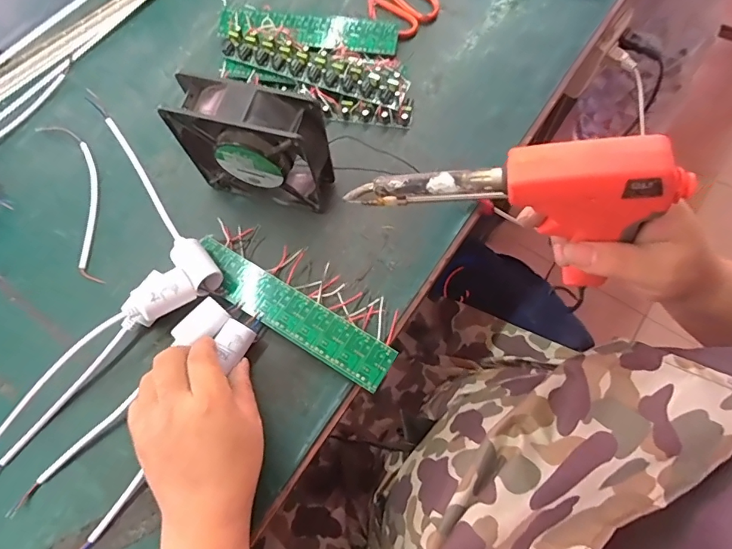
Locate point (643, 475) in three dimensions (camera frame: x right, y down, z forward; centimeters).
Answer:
(13.8, 10.1, 22.8)

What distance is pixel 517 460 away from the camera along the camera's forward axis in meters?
0.30

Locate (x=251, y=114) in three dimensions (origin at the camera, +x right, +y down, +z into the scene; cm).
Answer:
(-8.6, -12.0, 34.2)

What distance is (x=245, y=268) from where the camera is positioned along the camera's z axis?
40.6cm

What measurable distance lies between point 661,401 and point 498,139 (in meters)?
0.31

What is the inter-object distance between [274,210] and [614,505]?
352mm

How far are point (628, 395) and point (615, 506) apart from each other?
88 millimetres

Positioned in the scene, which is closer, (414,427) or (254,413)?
(254,413)

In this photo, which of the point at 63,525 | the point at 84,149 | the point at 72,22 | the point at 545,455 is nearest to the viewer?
the point at 545,455

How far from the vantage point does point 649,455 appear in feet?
0.81

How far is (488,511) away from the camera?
0.916ft

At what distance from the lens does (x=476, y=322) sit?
22.29 inches

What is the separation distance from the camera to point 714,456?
213 millimetres

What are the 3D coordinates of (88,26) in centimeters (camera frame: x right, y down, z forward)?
(-32.5, -29.1, 53.6)

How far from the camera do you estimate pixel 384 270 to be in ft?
1.38

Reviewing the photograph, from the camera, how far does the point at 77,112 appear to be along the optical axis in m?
0.49

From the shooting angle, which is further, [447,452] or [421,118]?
[421,118]

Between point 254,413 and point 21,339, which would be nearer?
point 254,413

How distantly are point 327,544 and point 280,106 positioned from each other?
40.5 cm

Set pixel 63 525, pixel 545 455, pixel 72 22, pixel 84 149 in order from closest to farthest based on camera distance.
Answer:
pixel 545 455, pixel 63 525, pixel 84 149, pixel 72 22

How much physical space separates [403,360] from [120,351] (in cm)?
33.1

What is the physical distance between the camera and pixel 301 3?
0.57 meters

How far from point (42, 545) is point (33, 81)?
46.7 centimetres
